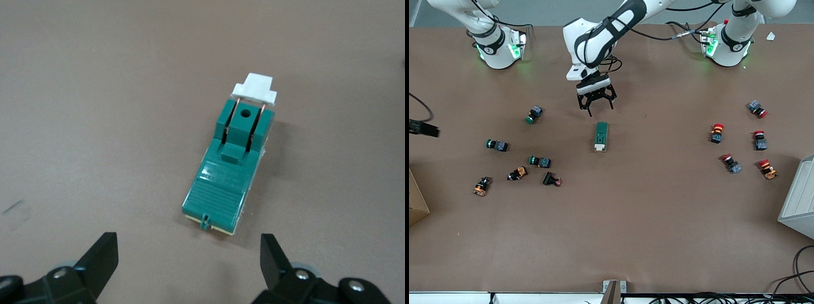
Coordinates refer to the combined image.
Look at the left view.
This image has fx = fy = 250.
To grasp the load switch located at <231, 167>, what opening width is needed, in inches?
1.7 in
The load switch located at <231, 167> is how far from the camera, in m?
0.202 m
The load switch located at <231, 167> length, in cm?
14.3 cm
